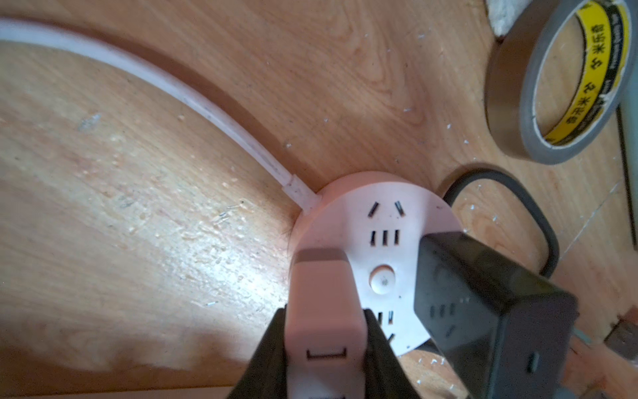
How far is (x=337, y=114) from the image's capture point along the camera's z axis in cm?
12.2

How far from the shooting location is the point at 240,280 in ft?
0.44

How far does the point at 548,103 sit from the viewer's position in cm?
15.8

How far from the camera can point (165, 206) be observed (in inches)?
4.44

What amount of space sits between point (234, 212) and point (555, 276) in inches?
11.82

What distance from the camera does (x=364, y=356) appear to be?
74 millimetres

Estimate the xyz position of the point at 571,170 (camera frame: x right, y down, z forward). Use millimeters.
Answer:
(206, -18, 184)

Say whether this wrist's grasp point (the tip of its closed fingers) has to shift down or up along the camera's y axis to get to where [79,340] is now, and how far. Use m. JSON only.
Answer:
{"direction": "down", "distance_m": 0.024}

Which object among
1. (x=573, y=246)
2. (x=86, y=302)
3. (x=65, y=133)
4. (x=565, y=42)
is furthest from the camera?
(x=573, y=246)

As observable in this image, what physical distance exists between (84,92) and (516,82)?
21.0 cm

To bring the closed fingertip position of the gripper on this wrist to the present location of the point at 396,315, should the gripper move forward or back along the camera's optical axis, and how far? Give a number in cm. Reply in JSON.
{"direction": "forward", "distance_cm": 2.6}

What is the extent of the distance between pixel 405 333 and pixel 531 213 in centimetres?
14.9

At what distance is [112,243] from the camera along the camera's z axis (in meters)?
0.11

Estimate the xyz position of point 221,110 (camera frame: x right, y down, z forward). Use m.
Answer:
(-0.048, -0.037, 0.107)

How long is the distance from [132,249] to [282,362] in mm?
98

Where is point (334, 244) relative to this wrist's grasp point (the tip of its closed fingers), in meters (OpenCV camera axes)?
(0.006, -0.028, 0.013)

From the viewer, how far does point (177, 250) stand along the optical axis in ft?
0.40

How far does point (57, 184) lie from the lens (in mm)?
99

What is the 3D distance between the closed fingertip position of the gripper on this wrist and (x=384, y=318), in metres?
0.04

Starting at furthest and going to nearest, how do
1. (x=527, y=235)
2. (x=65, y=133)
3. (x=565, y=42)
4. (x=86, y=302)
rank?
(x=527, y=235), (x=565, y=42), (x=86, y=302), (x=65, y=133)

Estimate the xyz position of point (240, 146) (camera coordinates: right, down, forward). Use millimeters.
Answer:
(-42, -23, 114)

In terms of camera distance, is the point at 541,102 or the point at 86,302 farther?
the point at 541,102

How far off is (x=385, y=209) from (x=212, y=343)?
134 millimetres

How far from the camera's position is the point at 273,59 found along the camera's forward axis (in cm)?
10.8

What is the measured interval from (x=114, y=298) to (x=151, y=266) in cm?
2.5

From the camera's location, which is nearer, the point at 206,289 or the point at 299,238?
the point at 299,238

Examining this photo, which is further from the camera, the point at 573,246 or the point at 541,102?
the point at 573,246
